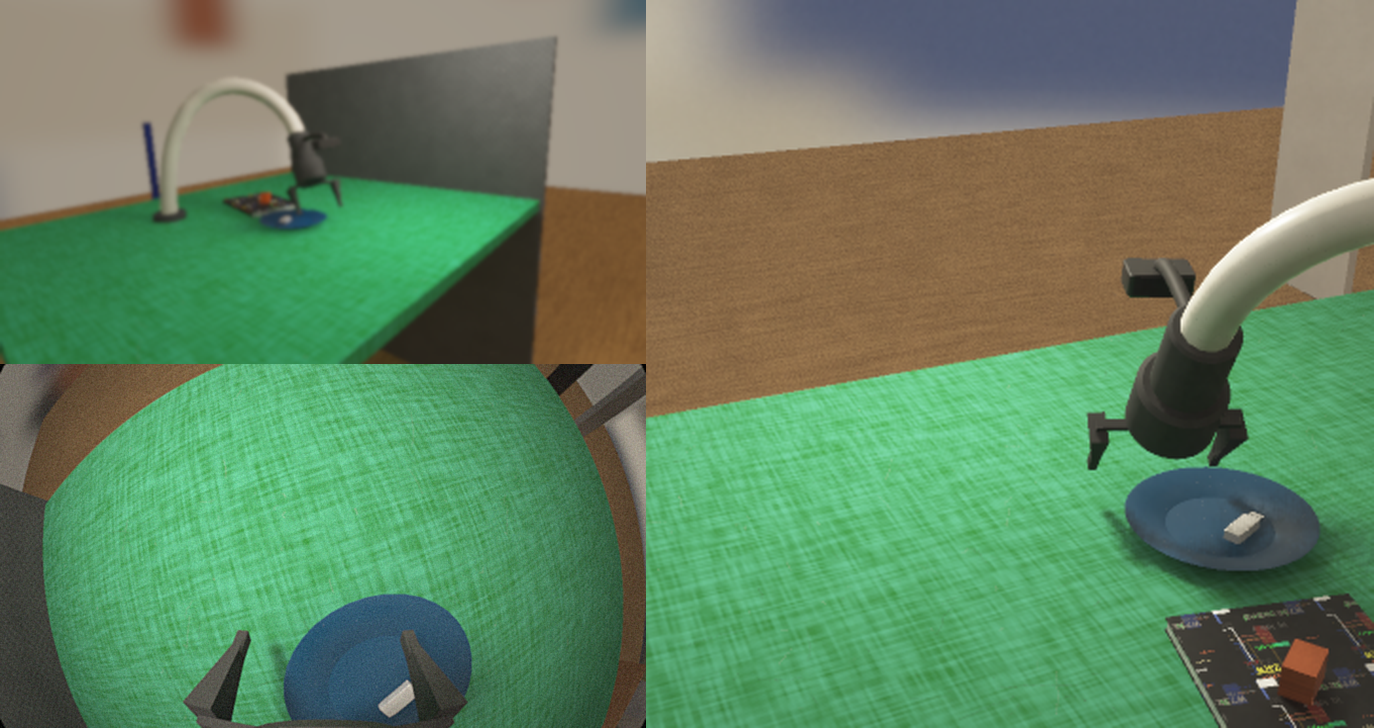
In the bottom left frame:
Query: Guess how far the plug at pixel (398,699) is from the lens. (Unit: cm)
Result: ~16.2 centimetres.
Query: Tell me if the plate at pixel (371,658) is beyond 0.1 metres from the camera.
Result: Yes.
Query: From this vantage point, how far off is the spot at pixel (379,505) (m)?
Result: ~0.198 metres.
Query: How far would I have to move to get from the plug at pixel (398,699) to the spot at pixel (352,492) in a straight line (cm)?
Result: ~19.2 centimetres.
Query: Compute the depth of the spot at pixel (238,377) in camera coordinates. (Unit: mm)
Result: ~225 millimetres.
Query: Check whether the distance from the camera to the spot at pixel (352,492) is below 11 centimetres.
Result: No.
